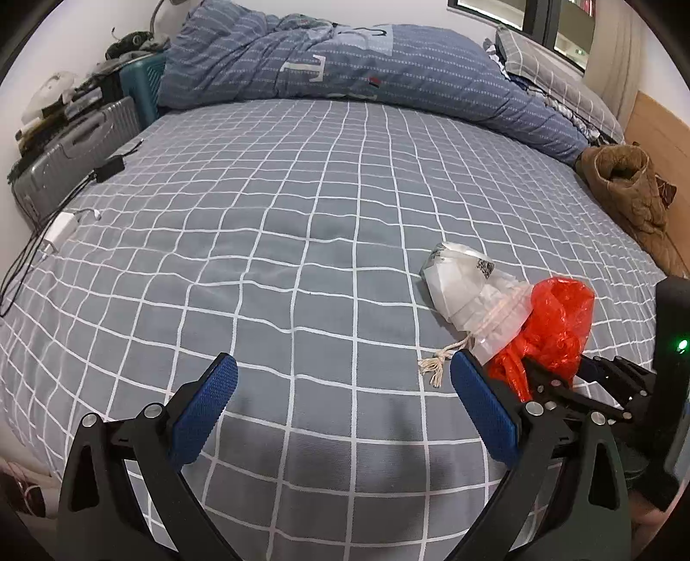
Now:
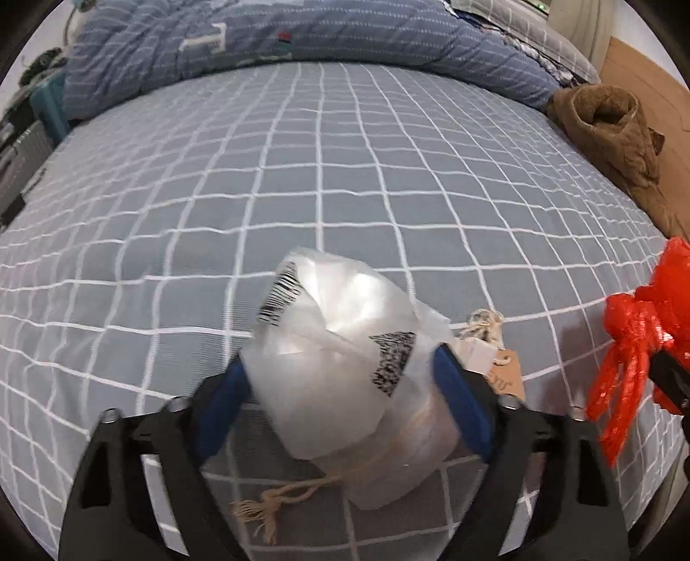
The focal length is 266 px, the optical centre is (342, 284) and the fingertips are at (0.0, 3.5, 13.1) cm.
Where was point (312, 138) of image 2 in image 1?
[419, 176]
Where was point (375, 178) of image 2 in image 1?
[465, 211]
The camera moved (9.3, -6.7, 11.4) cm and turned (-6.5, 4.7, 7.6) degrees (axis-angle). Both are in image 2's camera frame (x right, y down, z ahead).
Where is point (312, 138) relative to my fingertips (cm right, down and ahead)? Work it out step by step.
Same point in image 1: (419, 176)
Lens distortion: too large to triangulate
Estimated depth: about 23.7 cm
Right of the camera: about -3.1 cm
Down from the camera: about -14.6 cm
From the fingertips = (right, down, depth) - fingertips = (-3.1, -14.6, 23.7) - (0.0, 3.5, 13.1) = (-3.1, -18.1, 10.6) cm
Between the fingers? no
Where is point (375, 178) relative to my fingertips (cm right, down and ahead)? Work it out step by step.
Same point in image 1: (465, 211)
Lens distortion: too large to triangulate
Estimated depth: about 20.1 cm
Right of the camera: about 2.7 cm
Down from the camera: about -8.5 cm
From the fingertips = (right, down, depth) - fingertips = (2.7, -8.5, 20.1) - (0.0, 3.5, 13.1) = (2.7, -12.0, 7.0) cm
Between the fingers? no
